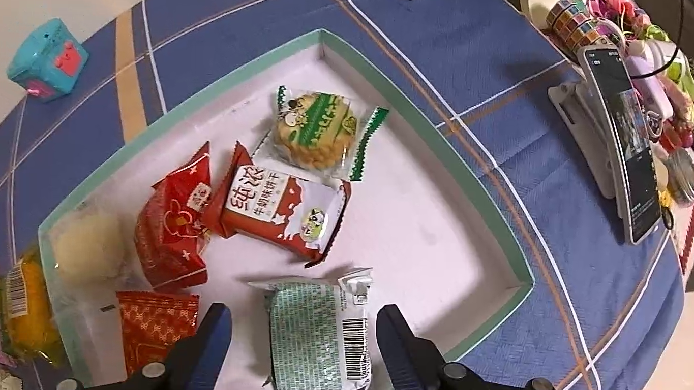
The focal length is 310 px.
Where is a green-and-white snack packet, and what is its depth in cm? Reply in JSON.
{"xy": [319, 322], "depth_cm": 15.4}
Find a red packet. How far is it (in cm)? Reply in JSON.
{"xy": [169, 232], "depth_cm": 15.8}
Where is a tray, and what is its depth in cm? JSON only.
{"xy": [446, 258], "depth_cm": 17.9}
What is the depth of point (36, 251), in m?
0.200
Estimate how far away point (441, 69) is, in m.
0.215
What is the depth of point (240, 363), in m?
0.181
